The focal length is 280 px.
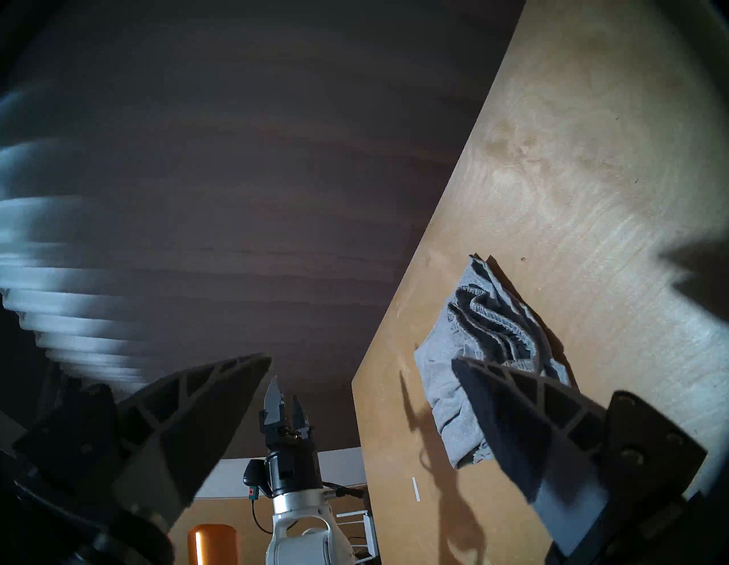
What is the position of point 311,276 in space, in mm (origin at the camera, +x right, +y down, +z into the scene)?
(-228, -17, 1283)

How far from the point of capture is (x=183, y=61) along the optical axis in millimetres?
598

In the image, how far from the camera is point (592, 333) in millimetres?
204

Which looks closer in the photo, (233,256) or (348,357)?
(233,256)

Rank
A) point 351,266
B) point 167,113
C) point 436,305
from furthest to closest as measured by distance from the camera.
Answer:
point 351,266 > point 167,113 > point 436,305

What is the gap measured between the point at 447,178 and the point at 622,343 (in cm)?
93.6

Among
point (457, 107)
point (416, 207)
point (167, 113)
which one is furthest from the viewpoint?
point (416, 207)

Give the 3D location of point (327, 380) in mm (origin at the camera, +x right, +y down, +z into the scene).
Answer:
(-263, 814, 2201)

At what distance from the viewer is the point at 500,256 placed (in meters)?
0.312

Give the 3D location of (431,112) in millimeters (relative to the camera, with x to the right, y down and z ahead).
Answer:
(223, -522, 818)

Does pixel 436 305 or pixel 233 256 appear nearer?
pixel 436 305

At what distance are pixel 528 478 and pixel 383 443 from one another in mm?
694

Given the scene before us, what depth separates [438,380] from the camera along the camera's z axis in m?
0.390

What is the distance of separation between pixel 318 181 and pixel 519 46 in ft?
2.490

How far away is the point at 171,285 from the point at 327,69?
3.605ft

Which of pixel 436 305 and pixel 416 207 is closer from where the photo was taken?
pixel 436 305

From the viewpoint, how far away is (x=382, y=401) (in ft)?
2.225

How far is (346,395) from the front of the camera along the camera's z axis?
2.387 m

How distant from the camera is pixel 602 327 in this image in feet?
0.645

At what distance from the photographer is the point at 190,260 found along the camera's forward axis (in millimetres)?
1106

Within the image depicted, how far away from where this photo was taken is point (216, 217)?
0.978 m

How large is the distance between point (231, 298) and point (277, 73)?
1.000 meters

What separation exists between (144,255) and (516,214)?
1306mm
